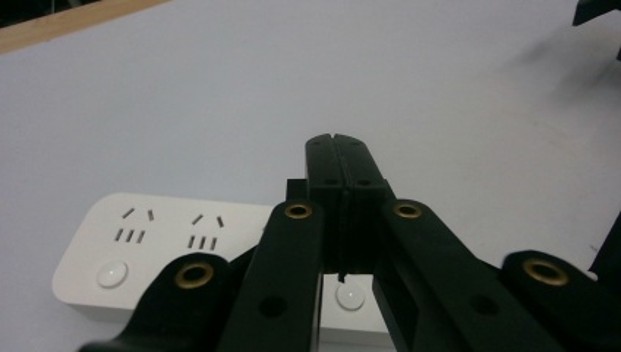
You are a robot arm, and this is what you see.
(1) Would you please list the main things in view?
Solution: A black gripper, a white power strip and a pale surface.
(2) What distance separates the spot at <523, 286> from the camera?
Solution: 0.058 meters
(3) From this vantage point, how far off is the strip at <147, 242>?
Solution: 0.180 meters
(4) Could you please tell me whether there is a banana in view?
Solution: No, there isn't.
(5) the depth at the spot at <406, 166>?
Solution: 0.262 meters
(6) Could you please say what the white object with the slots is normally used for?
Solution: It is normally used to supply electricity to several plugged-in devices.
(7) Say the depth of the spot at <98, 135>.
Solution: 0.270 meters
